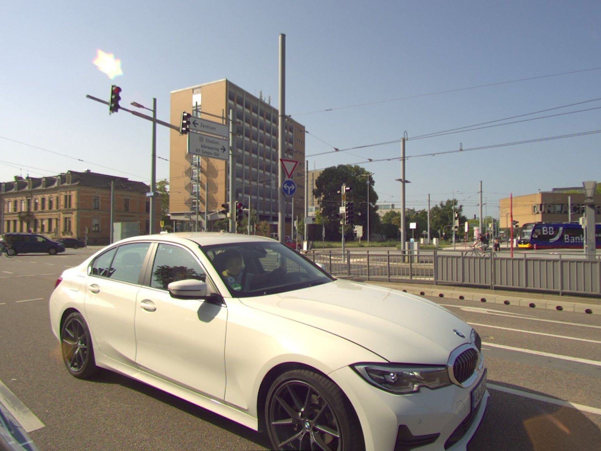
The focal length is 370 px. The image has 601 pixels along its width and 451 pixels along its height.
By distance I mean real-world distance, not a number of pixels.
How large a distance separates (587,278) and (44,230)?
286ft

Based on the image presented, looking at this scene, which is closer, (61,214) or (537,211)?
(537,211)

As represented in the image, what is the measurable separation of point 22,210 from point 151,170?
251 feet

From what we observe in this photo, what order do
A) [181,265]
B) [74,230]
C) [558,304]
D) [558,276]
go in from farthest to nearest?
[74,230], [558,276], [558,304], [181,265]

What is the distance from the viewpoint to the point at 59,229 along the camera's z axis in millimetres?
70050

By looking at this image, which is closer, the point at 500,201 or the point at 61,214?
the point at 500,201

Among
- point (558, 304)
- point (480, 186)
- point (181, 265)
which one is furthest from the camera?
point (480, 186)

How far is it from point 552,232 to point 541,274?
45542 millimetres

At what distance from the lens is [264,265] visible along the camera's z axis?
4.34 metres

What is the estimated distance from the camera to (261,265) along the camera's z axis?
4372 millimetres

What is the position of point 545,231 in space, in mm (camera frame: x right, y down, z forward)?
(30072, 759, 46746)

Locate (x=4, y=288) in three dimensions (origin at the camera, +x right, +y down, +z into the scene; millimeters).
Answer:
(-8102, 1678, 10076)

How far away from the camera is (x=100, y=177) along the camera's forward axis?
75.4m

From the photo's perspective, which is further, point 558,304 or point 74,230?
point 74,230

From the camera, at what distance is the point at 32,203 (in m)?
76.2

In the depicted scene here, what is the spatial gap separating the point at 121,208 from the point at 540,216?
73871 mm

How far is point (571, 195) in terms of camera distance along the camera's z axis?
178ft

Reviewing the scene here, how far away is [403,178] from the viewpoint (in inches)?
884

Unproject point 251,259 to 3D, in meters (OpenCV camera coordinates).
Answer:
(-0.59, 0.38, 4.40)

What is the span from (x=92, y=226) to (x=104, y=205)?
14.9 ft

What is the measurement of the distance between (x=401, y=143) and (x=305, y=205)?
10715 millimetres

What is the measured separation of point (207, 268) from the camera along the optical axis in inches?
192

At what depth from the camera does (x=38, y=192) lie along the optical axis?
243 ft
